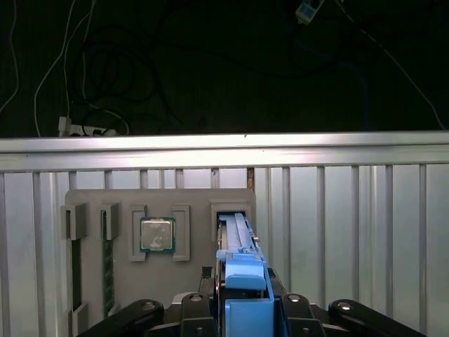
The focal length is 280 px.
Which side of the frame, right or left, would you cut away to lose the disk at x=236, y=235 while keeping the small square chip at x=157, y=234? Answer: right
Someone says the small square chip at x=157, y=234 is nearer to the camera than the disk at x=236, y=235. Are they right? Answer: no
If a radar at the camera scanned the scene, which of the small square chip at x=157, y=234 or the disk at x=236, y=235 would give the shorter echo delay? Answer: the disk
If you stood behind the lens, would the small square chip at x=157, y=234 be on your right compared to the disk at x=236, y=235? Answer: no
